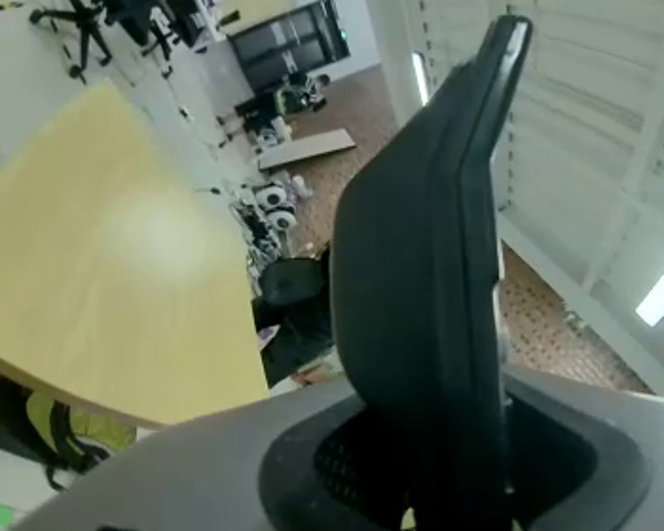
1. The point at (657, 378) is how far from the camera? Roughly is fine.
Approx. 1.3 m
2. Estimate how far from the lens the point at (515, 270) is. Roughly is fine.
Approx. 2.5 m
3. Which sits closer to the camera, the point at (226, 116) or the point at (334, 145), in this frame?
The point at (226, 116)
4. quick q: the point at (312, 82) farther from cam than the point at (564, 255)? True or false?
True
